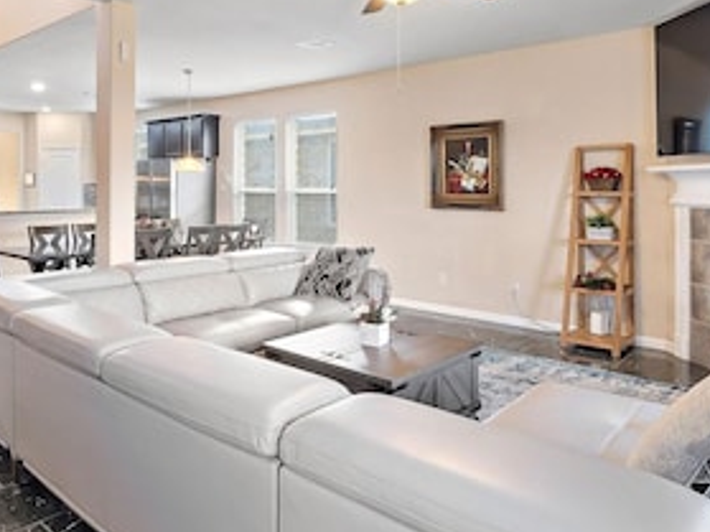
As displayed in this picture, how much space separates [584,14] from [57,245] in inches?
178

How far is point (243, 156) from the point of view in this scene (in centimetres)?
850

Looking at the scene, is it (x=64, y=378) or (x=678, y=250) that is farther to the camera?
(x=678, y=250)

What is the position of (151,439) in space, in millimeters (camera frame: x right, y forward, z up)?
(-614, 1886, -497)

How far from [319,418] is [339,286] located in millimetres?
3345

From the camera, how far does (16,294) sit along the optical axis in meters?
2.96

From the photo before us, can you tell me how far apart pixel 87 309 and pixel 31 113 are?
357 inches

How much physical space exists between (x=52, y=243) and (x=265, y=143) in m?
3.72

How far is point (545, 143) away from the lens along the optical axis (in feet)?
18.4

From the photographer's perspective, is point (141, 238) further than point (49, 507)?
Yes

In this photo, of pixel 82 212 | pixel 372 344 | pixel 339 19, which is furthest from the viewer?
pixel 82 212

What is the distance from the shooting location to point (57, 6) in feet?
14.3

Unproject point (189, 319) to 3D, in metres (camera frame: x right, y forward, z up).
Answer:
(-1.09, 4.05, -0.32)

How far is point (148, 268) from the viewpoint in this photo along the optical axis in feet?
13.3

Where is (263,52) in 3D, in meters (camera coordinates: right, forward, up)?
(-0.88, 5.61, 2.02)

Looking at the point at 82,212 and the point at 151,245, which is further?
the point at 82,212

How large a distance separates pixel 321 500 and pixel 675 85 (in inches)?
170

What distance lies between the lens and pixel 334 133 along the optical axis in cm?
738

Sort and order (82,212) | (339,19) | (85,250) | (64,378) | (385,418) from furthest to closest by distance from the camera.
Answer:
(82,212) → (85,250) → (339,19) → (64,378) → (385,418)

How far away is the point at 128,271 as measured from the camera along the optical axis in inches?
156

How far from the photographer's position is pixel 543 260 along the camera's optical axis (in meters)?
5.76

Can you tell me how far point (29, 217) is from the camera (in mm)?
6253

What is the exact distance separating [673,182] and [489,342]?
187 centimetres
